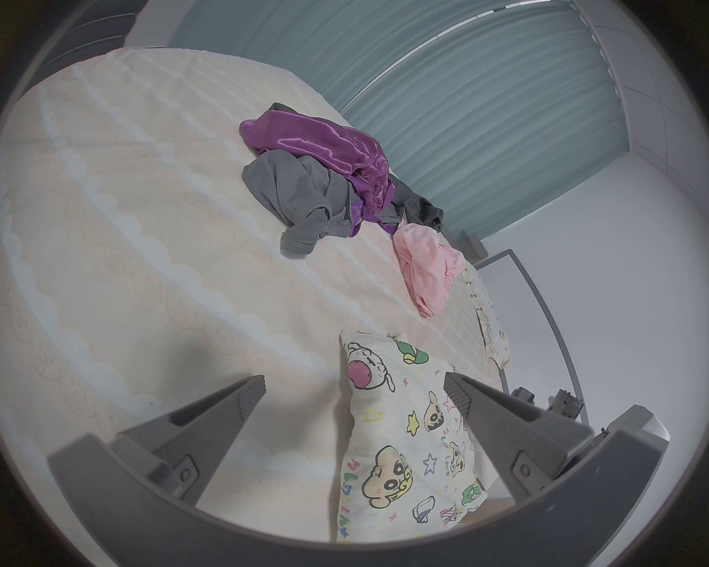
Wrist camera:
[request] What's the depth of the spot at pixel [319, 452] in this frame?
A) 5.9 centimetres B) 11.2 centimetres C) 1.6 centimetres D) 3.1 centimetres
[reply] B
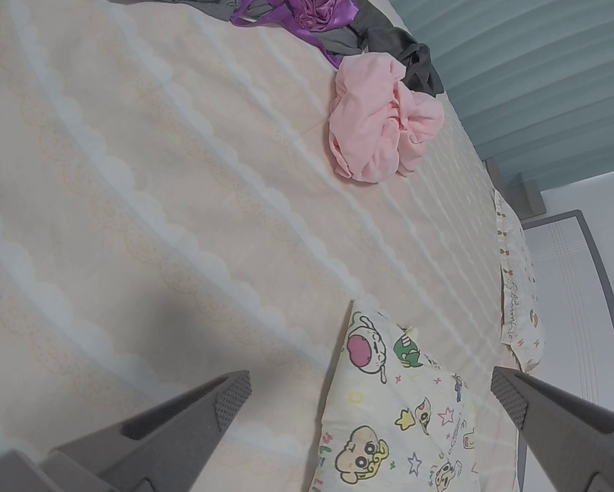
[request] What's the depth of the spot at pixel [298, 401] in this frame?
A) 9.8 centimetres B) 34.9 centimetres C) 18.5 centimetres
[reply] C
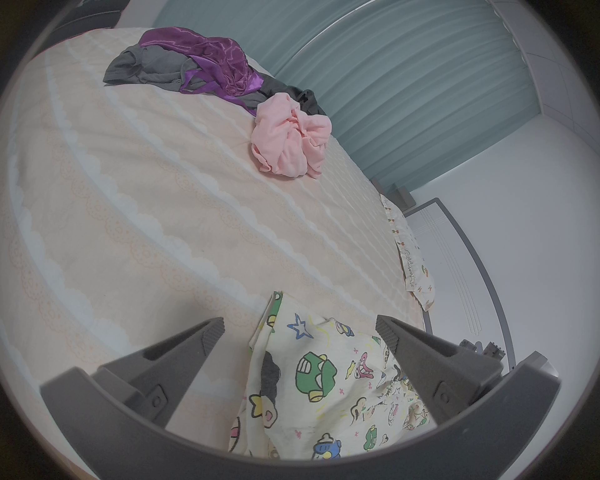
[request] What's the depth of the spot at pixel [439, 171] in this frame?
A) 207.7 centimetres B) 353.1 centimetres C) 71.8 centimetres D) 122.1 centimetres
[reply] D
